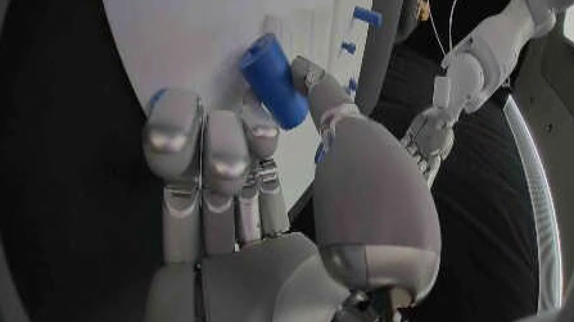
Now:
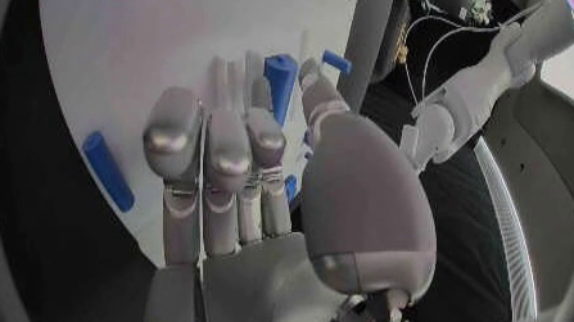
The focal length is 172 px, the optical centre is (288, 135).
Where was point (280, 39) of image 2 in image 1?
out of view
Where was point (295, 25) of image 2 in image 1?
out of view
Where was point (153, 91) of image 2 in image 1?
[212, 48]
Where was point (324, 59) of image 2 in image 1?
[355, 15]
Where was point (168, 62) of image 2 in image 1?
[225, 19]
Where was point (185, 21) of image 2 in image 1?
out of view
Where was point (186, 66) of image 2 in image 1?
[240, 23]
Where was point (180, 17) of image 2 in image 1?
out of view
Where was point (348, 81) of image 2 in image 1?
[376, 38]
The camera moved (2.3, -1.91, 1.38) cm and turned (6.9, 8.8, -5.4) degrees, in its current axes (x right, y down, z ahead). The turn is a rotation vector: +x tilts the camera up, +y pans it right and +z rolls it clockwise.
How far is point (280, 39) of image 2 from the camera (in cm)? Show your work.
Match in image 1: out of view, so can't triangulate
Depth by eye ≈ 16.7 cm
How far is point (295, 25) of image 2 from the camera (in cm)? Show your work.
Match in image 1: out of view, so can't triangulate
Depth by eye ≈ 17.4 cm
